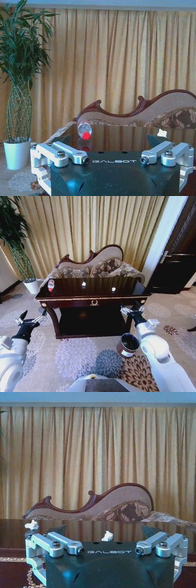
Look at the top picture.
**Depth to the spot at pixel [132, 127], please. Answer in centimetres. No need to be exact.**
93

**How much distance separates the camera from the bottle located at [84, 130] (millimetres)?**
695

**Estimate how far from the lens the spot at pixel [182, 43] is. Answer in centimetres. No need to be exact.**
261

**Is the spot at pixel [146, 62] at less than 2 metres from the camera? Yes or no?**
no

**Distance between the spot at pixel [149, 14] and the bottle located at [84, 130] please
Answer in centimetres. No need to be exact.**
258

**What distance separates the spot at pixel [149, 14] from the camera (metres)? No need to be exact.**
2.60

